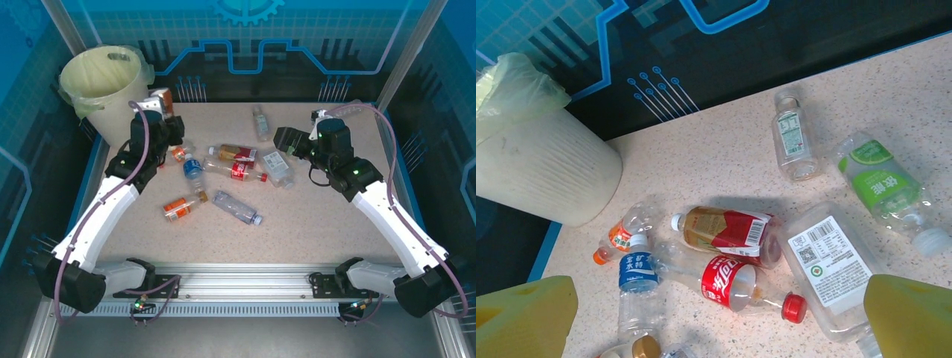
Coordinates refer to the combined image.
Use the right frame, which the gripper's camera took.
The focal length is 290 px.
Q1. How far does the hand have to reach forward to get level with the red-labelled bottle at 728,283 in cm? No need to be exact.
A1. 20 centimeters.

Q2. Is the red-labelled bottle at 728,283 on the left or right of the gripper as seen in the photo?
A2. Right.

